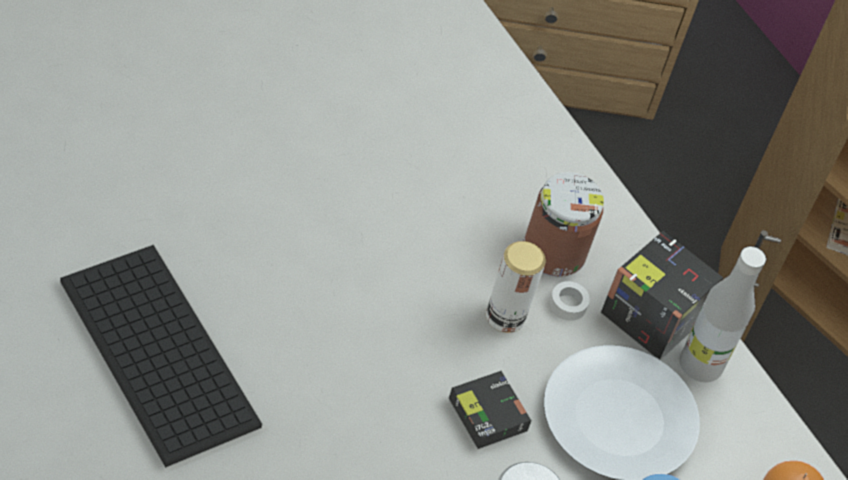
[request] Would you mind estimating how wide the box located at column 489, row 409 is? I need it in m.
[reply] approx. 0.08 metres
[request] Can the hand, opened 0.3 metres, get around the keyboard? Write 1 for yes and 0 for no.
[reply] 1
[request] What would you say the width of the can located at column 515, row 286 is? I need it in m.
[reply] approx. 0.05 metres
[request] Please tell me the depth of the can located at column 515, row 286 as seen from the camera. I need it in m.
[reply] approx. 2.32 metres
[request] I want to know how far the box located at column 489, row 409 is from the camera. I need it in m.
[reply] approx. 2.30 metres
